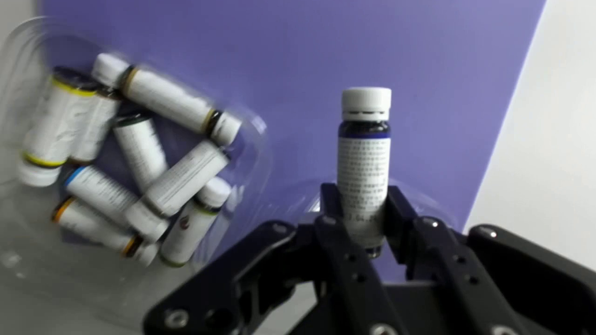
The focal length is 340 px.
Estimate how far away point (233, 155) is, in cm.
25.5
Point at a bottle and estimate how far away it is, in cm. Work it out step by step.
Location: (363, 162)
Endpoints: (337, 171), (388, 173)
Size in the image = √((388 - 337)² + (173 - 171)²) = 51 px
Real size ≈ 2.3 cm
Distance from the camera = focal length × real size / size in the image = 340 × 2.3 / 51 = 15.3 cm
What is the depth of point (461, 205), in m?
0.276
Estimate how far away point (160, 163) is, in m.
0.236
